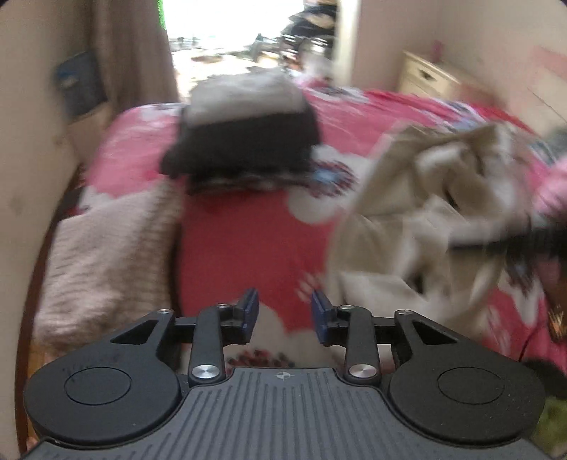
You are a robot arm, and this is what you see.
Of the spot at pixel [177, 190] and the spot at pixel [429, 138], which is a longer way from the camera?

spot at pixel [429, 138]

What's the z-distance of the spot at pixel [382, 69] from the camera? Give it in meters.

1.427

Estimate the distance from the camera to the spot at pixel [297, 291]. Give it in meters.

0.363

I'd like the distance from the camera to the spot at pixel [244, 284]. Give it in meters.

0.373

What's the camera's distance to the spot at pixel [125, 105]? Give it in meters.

1.297

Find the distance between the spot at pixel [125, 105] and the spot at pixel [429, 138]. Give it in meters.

1.661

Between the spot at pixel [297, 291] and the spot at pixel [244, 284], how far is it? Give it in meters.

0.076

